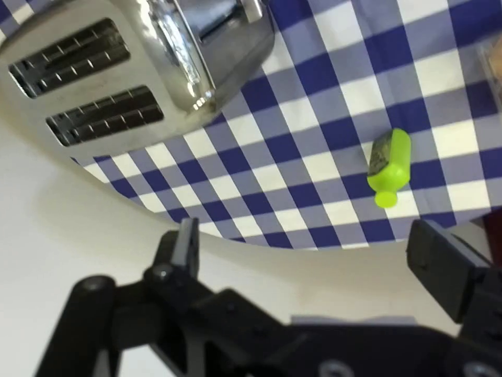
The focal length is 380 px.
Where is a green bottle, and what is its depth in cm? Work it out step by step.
Location: (388, 176)
Edge pixels: (369, 167), (409, 168)
Size in the image = √((409 − 369)² + (168 − 167)²) = 40 px
Real size ≈ 4.4 cm
Distance = focal length × real size ÷ size in the image = 380 × 4.4 ÷ 40 = 41.8 cm
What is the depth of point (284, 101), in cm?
50.0
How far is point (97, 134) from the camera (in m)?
0.405
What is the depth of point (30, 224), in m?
0.715
